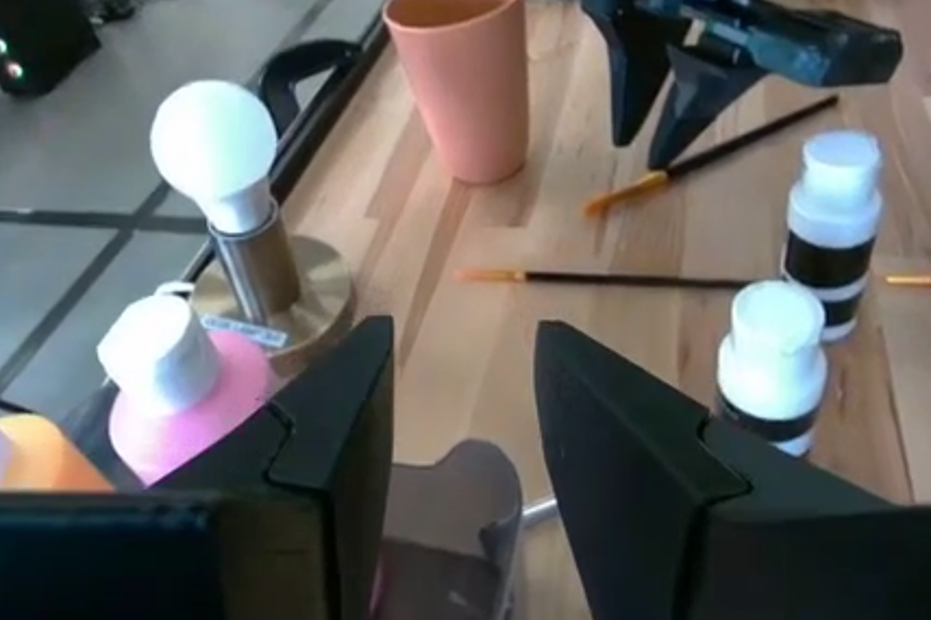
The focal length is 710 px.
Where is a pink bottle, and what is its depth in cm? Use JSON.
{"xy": [194, 377], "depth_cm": 19.6}
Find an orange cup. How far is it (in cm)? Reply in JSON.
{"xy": [460, 53], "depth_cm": 39.8}
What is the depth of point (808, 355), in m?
0.224
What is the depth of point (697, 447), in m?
0.066
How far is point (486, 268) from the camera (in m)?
0.418
